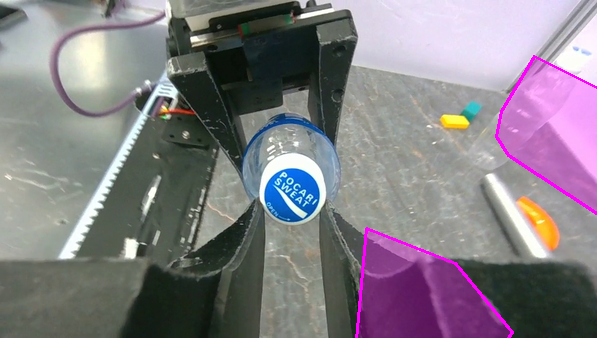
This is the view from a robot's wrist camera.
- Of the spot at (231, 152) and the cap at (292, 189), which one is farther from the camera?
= spot at (231, 152)
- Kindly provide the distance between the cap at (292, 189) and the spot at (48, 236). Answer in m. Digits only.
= 0.34
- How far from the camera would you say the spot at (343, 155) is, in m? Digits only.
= 0.49
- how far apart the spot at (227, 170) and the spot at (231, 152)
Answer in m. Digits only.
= 0.24
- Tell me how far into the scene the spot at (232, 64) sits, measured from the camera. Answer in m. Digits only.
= 0.19
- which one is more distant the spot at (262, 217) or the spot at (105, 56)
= spot at (105, 56)
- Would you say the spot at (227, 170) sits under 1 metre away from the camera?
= Yes
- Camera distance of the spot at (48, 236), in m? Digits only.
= 0.33
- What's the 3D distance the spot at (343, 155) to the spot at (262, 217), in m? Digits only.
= 0.39
